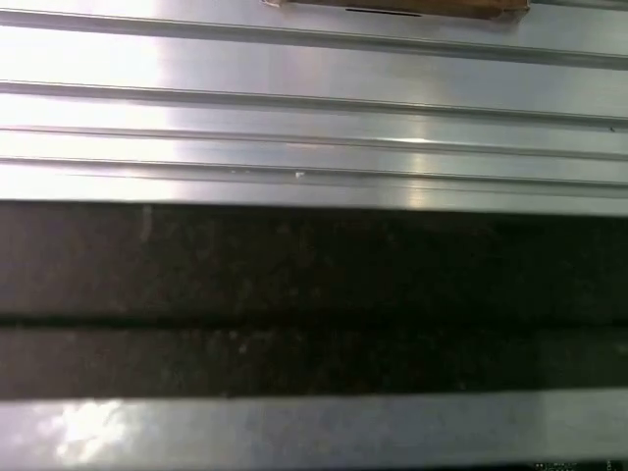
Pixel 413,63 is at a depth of 0.221 m.
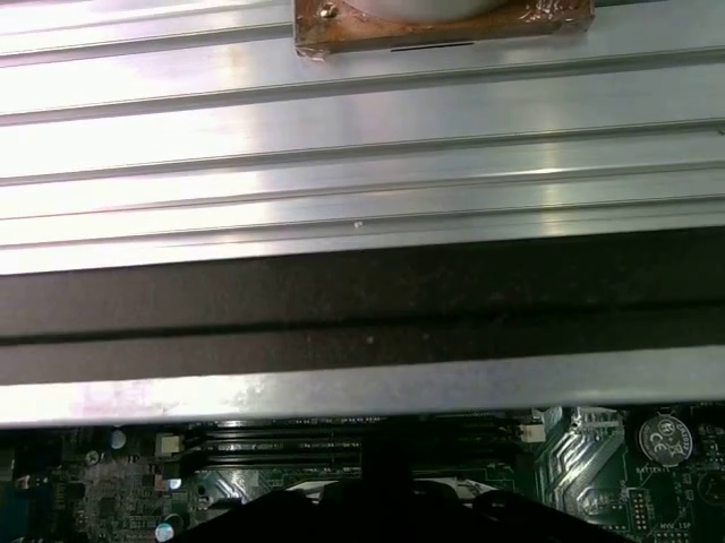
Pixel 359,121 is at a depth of 0.242 m.
